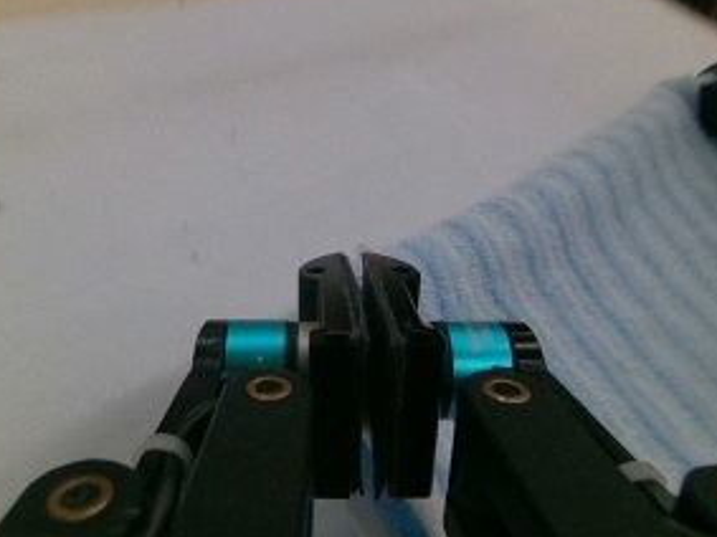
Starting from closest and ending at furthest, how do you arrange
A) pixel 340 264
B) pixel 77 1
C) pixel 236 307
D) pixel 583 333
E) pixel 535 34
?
pixel 340 264, pixel 236 307, pixel 583 333, pixel 77 1, pixel 535 34

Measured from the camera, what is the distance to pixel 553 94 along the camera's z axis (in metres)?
0.303

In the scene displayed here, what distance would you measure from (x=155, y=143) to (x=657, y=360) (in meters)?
0.177

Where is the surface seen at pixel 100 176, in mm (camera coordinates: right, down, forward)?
(-82, -29, 166)

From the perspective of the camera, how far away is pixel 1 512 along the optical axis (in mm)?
101

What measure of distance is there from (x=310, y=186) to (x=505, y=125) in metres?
0.117

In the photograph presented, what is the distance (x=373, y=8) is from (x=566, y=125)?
0.121m

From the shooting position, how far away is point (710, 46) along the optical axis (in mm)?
442

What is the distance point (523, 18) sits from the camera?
365 mm

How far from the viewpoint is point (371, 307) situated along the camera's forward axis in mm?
93

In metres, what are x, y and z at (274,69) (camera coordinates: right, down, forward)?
(-0.037, -0.086, 0.237)

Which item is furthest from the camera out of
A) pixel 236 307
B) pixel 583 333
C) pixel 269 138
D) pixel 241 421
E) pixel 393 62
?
pixel 393 62

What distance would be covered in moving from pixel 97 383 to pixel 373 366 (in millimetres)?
74

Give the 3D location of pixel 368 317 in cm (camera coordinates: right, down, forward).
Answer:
(0.1, 0.8, 9.4)

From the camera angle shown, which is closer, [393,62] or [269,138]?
[269,138]

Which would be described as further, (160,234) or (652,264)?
(652,264)

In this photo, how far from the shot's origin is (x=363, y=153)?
0.710 feet

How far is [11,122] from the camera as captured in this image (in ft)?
0.553

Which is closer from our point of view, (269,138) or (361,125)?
(269,138)

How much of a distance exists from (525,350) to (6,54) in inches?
8.14

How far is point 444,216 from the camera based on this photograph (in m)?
0.206

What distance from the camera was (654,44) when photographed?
1.340 feet

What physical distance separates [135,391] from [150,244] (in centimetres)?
4.7
